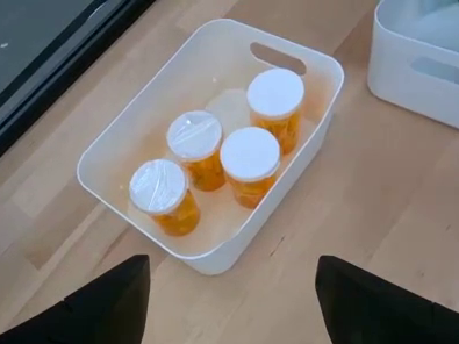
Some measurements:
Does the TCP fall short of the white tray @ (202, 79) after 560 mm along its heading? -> no
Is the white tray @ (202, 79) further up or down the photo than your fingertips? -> up
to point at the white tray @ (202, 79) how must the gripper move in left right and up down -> left: 6 mm, then up: 53 mm
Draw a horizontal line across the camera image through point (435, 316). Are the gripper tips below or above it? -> above
